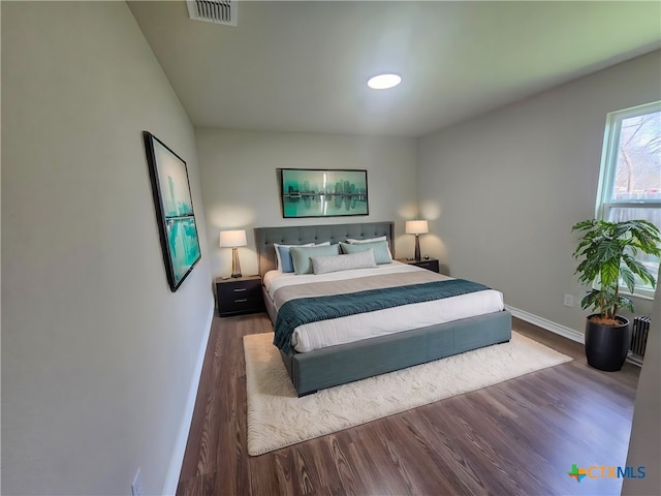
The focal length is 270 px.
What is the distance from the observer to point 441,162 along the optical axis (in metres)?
4.31

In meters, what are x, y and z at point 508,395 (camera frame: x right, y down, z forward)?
(1.32, 1.09, 2.03)

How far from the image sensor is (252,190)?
3988mm

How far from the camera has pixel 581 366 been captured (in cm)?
234

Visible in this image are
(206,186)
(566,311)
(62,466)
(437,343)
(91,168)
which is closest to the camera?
(62,466)

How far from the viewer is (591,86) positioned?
8.18ft

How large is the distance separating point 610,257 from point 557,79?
5.63 feet

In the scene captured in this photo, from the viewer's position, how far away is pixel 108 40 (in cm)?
121

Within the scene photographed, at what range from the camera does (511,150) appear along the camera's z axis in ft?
10.6

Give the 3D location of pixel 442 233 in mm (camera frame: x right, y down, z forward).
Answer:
(1826, -244, 4438)

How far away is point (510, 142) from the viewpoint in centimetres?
323

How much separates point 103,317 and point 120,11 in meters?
1.48

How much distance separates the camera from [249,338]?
3.06 metres

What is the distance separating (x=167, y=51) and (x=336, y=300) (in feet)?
7.40

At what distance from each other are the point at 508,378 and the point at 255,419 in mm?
1982

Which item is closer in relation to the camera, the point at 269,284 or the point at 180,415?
the point at 180,415

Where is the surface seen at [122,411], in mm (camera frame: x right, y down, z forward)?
(-768, 604, 1005)

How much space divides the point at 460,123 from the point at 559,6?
238cm

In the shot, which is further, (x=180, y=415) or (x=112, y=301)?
(x=180, y=415)

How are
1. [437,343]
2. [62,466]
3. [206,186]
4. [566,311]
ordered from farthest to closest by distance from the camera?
[206,186] > [566,311] > [437,343] > [62,466]

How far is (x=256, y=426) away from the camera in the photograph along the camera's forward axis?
70.2 inches

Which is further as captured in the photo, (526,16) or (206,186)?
(206,186)

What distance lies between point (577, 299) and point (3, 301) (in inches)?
152
